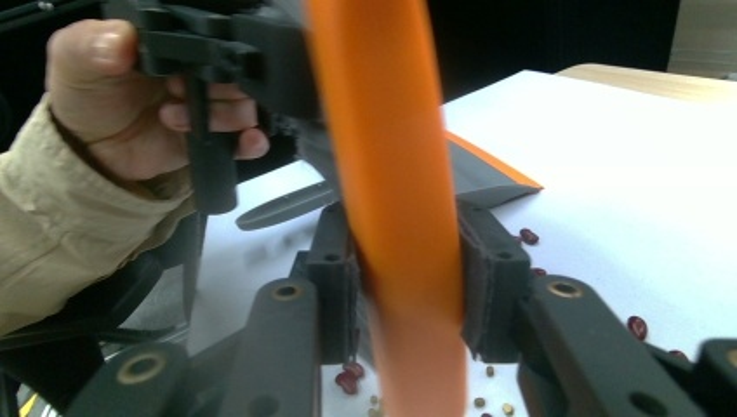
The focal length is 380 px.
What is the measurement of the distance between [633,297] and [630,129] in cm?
21.3

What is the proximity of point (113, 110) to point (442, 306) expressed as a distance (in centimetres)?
17.7

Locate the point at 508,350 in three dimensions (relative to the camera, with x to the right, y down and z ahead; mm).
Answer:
(29, 29, 77)

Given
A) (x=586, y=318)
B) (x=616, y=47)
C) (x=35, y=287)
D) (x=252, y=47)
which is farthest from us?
(x=616, y=47)

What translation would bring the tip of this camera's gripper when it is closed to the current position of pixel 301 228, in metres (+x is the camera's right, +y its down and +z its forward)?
(-0.074, 0.014, 0.262)

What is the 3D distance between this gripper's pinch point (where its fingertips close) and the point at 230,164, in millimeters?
127

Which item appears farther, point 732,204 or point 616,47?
point 616,47

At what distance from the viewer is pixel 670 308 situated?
197 mm

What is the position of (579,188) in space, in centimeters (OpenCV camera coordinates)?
(17.0, -1.5, 30.2)

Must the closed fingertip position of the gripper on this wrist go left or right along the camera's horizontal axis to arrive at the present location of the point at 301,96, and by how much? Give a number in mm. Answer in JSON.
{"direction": "left", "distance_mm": 26}

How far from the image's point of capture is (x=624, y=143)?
0.34m

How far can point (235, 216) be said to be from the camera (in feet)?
1.44

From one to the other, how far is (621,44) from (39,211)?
1.25 metres

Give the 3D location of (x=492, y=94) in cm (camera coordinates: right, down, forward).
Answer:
(17.4, -15.7, 52.5)

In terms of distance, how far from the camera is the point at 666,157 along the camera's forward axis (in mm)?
302

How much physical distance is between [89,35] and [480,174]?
0.982 ft

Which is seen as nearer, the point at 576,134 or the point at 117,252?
the point at 117,252

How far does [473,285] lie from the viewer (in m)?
0.08

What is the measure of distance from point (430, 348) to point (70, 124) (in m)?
0.20

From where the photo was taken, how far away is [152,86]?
17.8cm

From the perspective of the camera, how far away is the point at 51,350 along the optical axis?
15.12 inches

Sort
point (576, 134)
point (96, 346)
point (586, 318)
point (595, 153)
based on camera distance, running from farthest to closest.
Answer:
point (96, 346) → point (576, 134) → point (595, 153) → point (586, 318)

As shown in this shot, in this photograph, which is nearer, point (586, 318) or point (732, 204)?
point (586, 318)

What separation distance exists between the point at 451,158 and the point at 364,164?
33.3 centimetres

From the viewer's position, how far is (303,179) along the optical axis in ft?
1.54

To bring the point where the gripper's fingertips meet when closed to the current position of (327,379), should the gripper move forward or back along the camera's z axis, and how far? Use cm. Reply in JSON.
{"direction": "forward", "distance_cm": 10.9}

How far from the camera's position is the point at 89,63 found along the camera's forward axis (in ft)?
0.45
